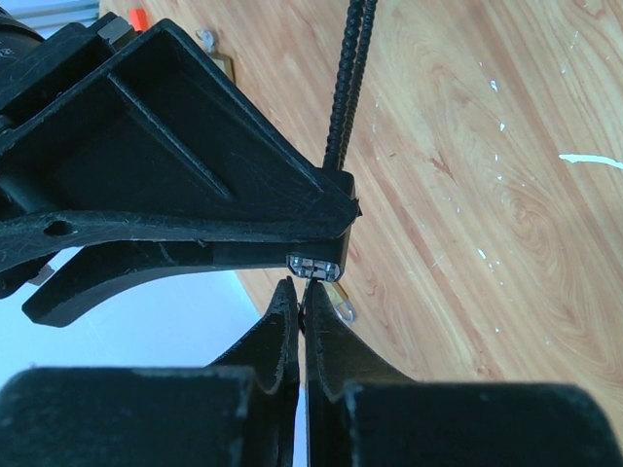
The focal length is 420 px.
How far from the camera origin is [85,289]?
157mm

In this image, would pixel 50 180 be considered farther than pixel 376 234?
No

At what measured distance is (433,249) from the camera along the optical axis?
360 mm

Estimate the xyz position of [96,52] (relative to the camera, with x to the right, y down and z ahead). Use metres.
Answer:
(-0.065, -0.055, 0.126)

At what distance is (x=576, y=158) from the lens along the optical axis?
0.24 metres

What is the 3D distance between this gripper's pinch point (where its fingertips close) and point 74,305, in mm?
91

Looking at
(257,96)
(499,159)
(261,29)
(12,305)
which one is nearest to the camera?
(499,159)

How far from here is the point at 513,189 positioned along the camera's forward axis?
281 millimetres

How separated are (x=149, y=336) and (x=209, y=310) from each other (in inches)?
4.15

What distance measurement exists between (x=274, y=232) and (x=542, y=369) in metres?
0.30

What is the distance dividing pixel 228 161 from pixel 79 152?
4.3 cm

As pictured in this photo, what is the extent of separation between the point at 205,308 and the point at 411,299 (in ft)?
1.39

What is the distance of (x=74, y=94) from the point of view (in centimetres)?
11.0

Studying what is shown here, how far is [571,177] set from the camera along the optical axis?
0.25 meters

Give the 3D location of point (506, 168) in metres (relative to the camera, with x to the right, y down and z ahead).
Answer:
(0.129, -0.043, 0.278)

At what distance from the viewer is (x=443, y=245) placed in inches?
13.79

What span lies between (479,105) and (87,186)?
0.24 metres

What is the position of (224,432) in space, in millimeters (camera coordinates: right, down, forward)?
(-6, 15, 31)

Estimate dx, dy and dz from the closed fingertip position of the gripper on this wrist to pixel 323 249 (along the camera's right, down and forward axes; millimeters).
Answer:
(6, -14, -19)

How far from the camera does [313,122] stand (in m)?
0.41

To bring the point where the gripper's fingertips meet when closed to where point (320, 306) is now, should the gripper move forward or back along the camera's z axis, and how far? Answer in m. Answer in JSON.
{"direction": "back", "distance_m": 0.037}

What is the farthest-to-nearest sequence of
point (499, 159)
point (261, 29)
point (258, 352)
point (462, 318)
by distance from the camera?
point (261, 29)
point (462, 318)
point (499, 159)
point (258, 352)

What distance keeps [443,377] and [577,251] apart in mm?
211

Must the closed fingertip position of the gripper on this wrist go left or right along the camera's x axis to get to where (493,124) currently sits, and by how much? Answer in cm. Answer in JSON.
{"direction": "right", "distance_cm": 12.0}

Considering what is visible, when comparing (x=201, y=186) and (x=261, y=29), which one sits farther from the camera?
(x=261, y=29)

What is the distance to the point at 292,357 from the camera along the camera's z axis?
0.274ft

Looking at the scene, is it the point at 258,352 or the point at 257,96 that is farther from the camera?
the point at 257,96
